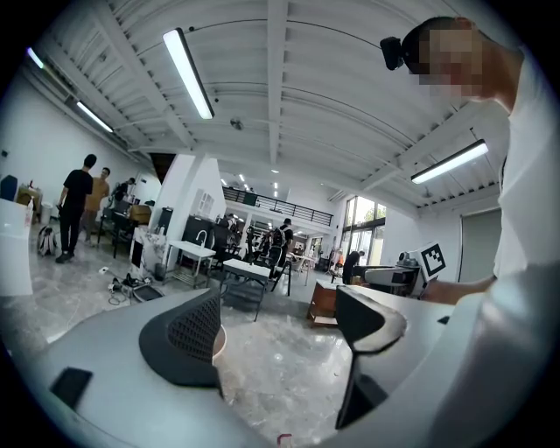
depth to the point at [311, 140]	1.87 m
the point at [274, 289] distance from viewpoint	2.57 m
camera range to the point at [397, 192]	2.46 m
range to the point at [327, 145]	1.90 m
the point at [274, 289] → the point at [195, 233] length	2.00 m
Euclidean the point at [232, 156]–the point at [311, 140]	1.58 m
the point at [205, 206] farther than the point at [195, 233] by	1.71 m
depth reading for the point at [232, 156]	2.45 m
